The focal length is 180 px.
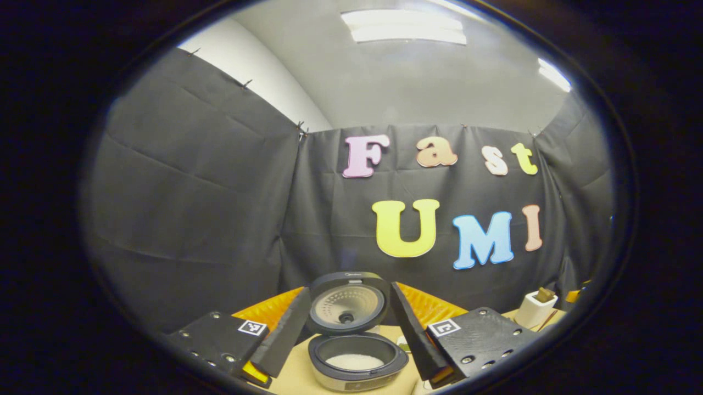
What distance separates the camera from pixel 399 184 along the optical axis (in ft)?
3.196

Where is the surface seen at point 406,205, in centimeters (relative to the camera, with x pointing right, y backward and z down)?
(29.4, -90.8, 3.4)

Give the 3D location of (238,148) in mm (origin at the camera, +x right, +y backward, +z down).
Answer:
(-641, -798, -326)

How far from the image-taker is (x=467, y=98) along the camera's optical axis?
1695 millimetres

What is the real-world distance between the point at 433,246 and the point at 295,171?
1062 mm

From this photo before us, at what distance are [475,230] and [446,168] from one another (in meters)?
0.443

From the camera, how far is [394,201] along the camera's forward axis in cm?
93.7

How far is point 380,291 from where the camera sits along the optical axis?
16.21 inches

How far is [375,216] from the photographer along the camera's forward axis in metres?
0.930

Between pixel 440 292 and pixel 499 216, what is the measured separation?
561 millimetres

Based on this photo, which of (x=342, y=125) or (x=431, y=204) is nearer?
(x=431, y=204)

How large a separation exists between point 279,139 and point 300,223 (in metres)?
0.722

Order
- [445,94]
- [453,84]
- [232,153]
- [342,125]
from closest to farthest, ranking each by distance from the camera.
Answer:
[232,153] < [453,84] < [445,94] < [342,125]

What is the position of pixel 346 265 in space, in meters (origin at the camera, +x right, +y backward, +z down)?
(-0.030, -0.866, 0.393)

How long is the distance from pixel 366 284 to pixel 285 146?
3.935ft

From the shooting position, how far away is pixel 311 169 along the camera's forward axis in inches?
47.21

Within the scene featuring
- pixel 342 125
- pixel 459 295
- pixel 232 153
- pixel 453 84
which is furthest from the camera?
pixel 342 125

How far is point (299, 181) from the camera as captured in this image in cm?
116.7

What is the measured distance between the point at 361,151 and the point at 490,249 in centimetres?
105.9

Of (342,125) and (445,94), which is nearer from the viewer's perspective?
(445,94)

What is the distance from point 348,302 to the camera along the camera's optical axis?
42.1 centimetres

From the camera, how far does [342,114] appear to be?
3.037 metres
